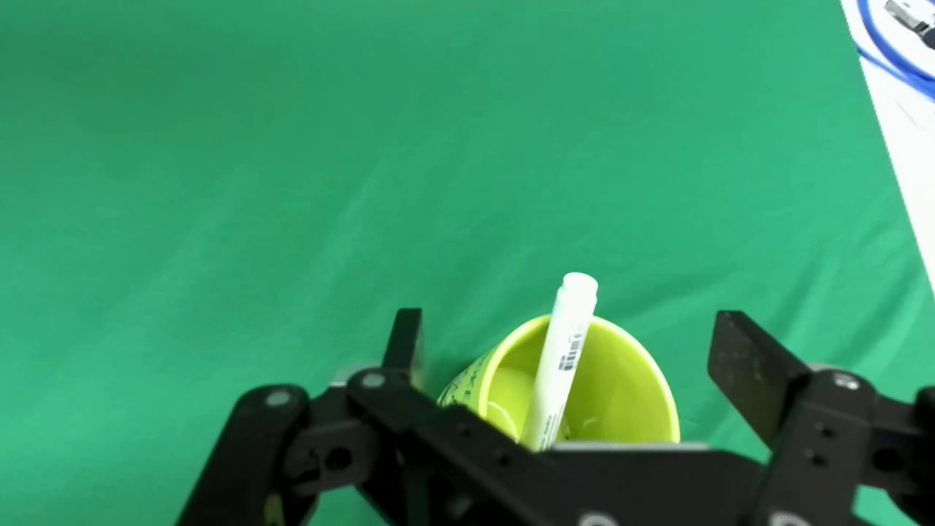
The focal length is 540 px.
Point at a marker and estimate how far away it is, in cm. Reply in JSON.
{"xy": [575, 298], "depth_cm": 20.9}
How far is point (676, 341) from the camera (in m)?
0.35
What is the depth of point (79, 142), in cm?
29.6
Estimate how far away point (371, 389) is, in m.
0.11
